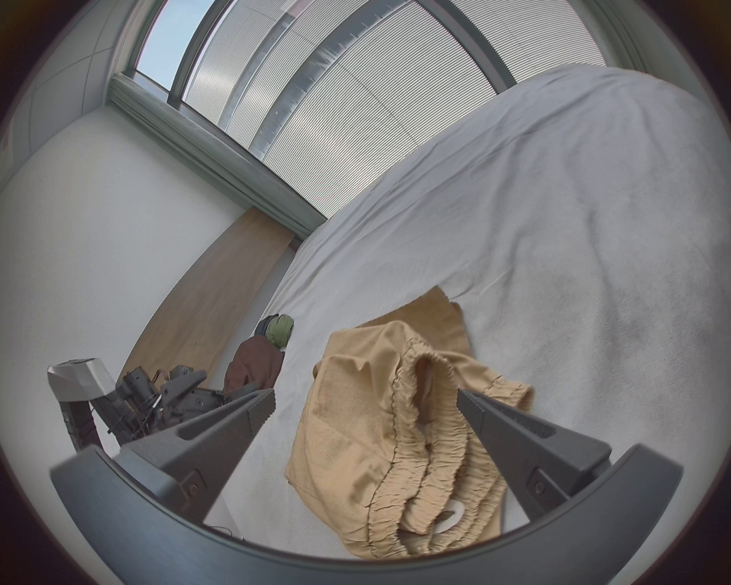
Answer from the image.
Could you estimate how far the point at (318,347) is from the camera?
About 0.38 m.

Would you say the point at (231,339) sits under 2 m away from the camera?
yep

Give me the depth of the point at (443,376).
It's about 0.13 m away.

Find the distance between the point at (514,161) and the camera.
Its depth is about 0.25 m.

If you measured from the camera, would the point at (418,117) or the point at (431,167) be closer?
The point at (431,167) is in front.

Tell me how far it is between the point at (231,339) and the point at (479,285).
Looks like 1.10 m.

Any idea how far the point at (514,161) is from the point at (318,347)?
Around 0.50 m, point to point.

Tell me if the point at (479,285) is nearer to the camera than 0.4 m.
yep

